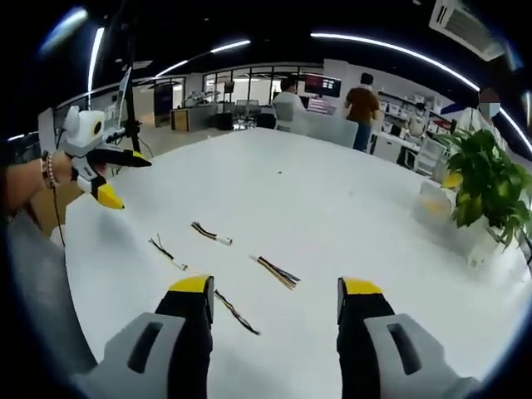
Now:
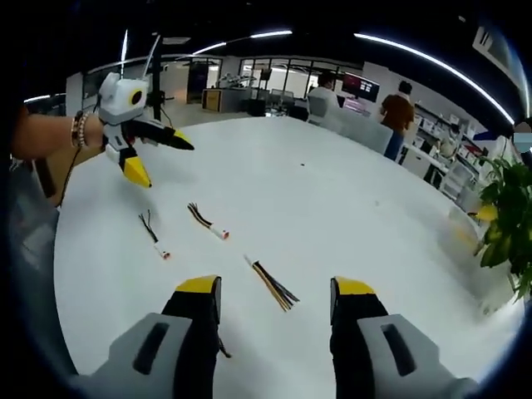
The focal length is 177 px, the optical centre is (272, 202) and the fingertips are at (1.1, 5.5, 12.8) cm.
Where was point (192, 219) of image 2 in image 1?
[198, 234]
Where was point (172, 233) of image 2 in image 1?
[184, 249]
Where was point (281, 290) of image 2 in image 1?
[284, 275]
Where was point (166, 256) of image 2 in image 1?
[185, 268]
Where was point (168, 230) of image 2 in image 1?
[180, 247]
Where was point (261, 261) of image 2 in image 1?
[263, 256]
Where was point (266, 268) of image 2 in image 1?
[268, 260]
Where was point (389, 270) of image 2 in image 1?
[374, 248]
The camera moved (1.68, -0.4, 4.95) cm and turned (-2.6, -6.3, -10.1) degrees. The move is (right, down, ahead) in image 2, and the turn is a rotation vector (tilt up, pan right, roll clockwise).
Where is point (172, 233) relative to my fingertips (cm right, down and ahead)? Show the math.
In image 1: (184, 249)
Lens distortion: large, but it has little effect on this depth
With the camera's turn undone = (184, 249) rotated by (2.6, 6.3, 10.1) degrees = (202, 225)
Shift in x = 202 - 172 = 30 px
Pixels from centre = 202 - 272 = -70 px
Depth = (focal length * move right - pixels from centre * move ahead) / shift = (177 * 1.68 - (-70) * 4.95) / 30 = (297.36 - (-346.5)) / 30 = 643.86 / 30 = 21.5 cm
Right of the camera ≈ -14.0 cm
Down from the camera ≈ 4.2 cm
Offset = (right, down, depth) - fingertips = (-14.0, 4.2, 21.5) - (1.1, 5.5, 12.8) = (-15.1, -1.3, 8.7) cm
Is that point where the fingertips would close? no
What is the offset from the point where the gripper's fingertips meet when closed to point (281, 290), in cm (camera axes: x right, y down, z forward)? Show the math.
In image 1: (284, 275)
Lens distortion: too large to triangulate
Depth ≈ 17.7 cm
Right of the camera ≈ 1.0 cm
Down from the camera ≈ 9.7 cm
Offset = (right, down, depth) - fingertips = (1.0, 9.7, 17.7) - (1.1, 5.5, 12.8) = (-0.1, 4.2, 4.9) cm
Is that point where the fingertips would close? no
